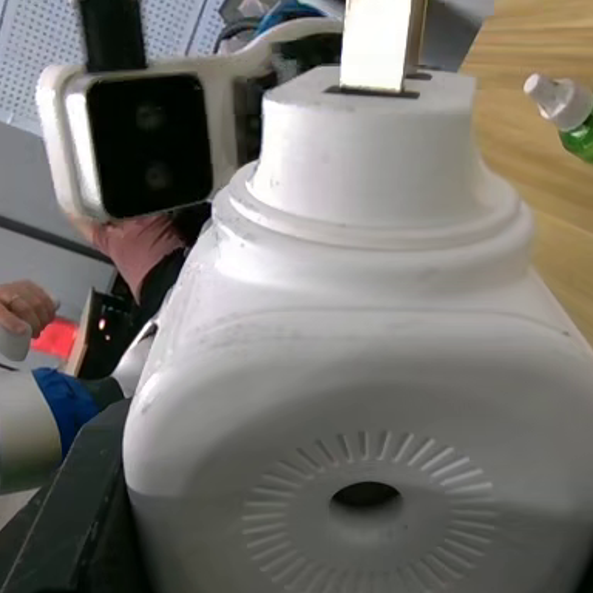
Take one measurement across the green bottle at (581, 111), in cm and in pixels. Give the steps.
True span ~ 3.8 cm
Edges: (564, 147), (592, 91)
Span in the image = sqrt((592 - 564)**2 + (147 - 91)**2) = 63 px
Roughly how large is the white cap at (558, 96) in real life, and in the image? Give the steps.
True span ~ 4.4 cm
Edges: (530, 75), (585, 117)
Span in the image = sqrt((585 - 530)**2 + (117 - 75)**2) = 69 px
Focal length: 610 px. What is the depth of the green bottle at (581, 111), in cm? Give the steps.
Depth = focal length * true span / span in the image = 610 * 3.8 / 63 = 36.8 cm
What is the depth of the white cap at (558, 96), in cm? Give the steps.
Depth = focal length * true span / span in the image = 610 * 4.4 / 69 = 38.9 cm
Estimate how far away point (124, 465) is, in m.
0.072
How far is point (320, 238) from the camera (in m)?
0.063
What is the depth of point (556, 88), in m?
0.370
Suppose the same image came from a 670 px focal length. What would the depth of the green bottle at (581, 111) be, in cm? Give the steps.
Depth = focal length * true span / span in the image = 670 * 3.8 / 63 = 40.4 cm
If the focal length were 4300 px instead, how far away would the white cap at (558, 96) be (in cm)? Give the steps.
Depth = focal length * true span / span in the image = 4300 * 4.4 / 69 = 274.2 cm
